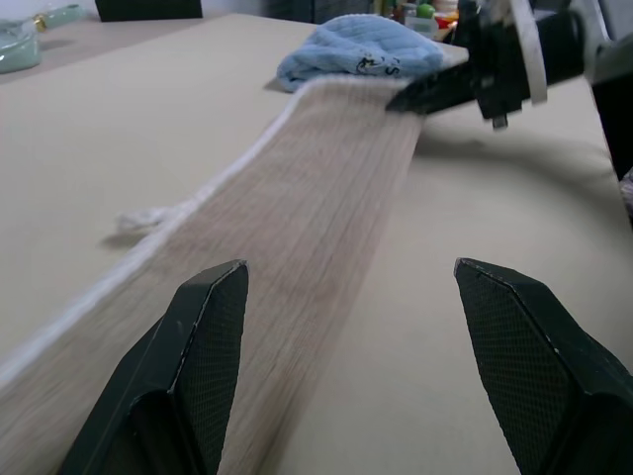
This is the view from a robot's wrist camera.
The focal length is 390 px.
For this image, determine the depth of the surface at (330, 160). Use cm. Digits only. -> 27.8
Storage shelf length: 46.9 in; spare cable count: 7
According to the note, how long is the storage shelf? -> 46.9 in
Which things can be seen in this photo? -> A beige ribbed cloth with a white edge, a folded light blue cloth, dark gripper fingers, another robot gripper and a pale tabletop are in view.
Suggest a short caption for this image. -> Robot grippers and cloth on a table
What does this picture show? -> A wrist-camera view of a pale tabletop where a long beige ribbed cloth with a white edge is spread out, with another dark robot gripper at its far end beside a folded light blue cloth.
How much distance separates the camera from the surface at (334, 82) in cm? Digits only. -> 38.0
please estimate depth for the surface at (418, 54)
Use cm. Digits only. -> 39.7
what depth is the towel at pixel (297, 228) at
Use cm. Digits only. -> 21.9
